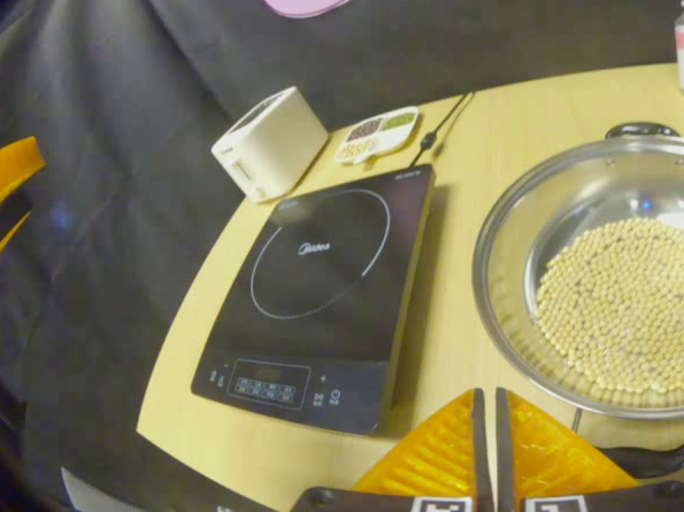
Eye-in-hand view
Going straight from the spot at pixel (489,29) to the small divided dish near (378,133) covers 29.9 cm.
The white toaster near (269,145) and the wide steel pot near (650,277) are 62.5 cm apart.
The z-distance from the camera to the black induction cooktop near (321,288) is 36.9 cm.
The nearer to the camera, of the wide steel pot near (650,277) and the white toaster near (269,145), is the wide steel pot.
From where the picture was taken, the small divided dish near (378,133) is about 65.3 cm away.
